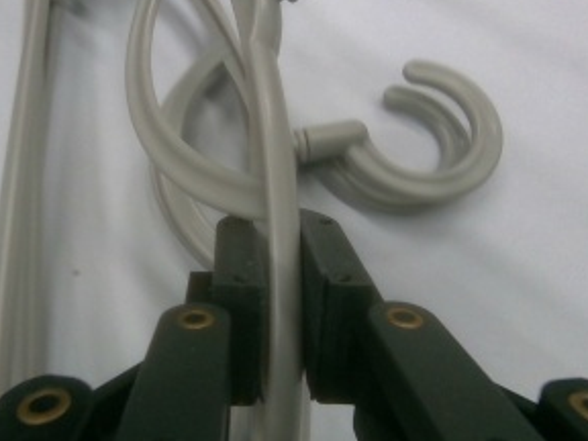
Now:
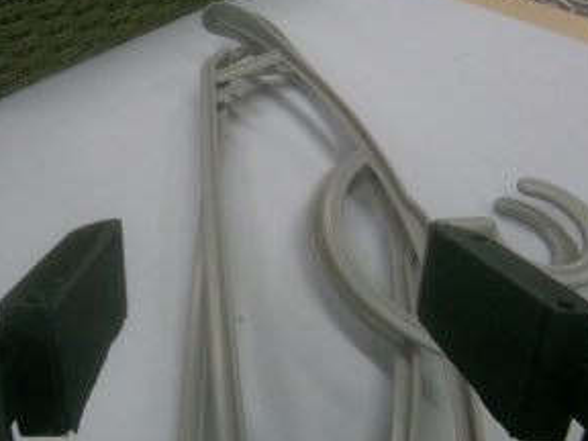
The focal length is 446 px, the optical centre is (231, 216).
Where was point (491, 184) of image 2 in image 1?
[382, 70]
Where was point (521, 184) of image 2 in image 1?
[408, 70]
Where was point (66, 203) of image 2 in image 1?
out of view
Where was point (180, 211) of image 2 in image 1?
[12, 145]
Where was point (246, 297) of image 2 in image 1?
[83, 244]
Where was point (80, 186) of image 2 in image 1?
out of view
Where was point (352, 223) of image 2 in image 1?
[212, 138]
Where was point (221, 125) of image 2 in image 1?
[59, 26]
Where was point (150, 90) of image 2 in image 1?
out of view
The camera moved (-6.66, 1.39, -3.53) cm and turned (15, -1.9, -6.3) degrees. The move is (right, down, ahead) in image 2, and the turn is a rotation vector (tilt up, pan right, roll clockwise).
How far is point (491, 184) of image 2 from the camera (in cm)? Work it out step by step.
Match in image 1: (382, 70)
Lens distortion: small
Without the rotation = (382, 70) rotated by (-15, 1.9, 6.3) degrees = (400, 208)
Disparity in x = 400 − 491 = -91 px
Pixels from centre = 400 − 231 = 169 px
Depth = (focal length × move right − pixels from centre × move ahead) / disparity = (446 × (-6.66) − 169 × (-3.53)) / (-91) = (-2970.36 − (-596.57)) / (-91) = -2373.79 / (-91) = 26.1 cm
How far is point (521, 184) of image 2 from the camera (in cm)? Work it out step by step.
Match in image 1: (408, 70)
Lens distortion: small
Without the rotation = (408, 70) rotated by (-15, 1.9, 6.3) degrees = (426, 210)
Disparity in x = 426 − 521 = -95 px
Pixels from centre = 426 − 231 = 195 px
Depth = (focal length × move right − pixels from centre × move ahead) / disparity = (446 × (-6.66) − 195 × (-3.53)) / (-95) = (-2970.36 − (-688.35)) / (-95) = -2282.01 / (-95) = 24.0 cm
